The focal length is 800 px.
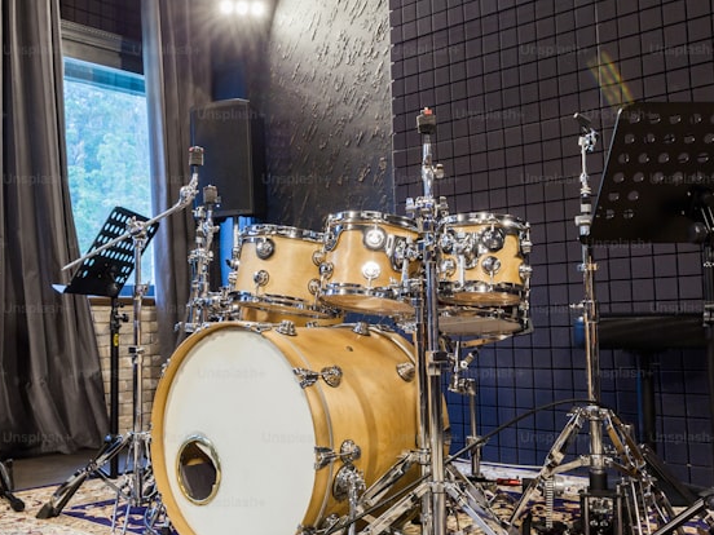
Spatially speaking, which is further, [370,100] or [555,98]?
[370,100]

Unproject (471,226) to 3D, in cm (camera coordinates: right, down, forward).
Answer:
(36, -13, 261)

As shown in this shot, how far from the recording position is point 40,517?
3.01 metres

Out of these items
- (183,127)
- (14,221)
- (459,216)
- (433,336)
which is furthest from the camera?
(183,127)

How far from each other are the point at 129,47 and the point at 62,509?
143 inches

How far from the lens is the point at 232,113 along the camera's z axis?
5.25m

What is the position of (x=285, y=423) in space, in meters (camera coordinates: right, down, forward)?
(-0.20, 0.44, 2.23)

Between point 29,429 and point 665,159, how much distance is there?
3.85 metres

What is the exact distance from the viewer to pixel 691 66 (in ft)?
12.4

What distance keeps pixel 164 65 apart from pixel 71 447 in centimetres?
270

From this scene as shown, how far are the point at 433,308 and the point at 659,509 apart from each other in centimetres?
114

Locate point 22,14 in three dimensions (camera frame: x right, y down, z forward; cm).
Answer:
(-207, -157, 481)

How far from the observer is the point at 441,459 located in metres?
2.20

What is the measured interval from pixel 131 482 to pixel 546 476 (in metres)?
1.66

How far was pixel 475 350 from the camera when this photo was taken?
140 inches

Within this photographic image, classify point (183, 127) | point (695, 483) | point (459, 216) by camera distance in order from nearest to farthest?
1. point (459, 216)
2. point (695, 483)
3. point (183, 127)

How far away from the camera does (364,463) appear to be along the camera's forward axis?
7.67 ft

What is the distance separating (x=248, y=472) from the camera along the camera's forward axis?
2306 millimetres

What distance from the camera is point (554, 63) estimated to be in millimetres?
4205

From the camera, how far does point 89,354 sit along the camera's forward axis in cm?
485

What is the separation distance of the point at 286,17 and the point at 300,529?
14.4 feet

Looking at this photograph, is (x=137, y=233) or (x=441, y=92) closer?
(x=137, y=233)

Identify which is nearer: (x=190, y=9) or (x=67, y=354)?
(x=67, y=354)
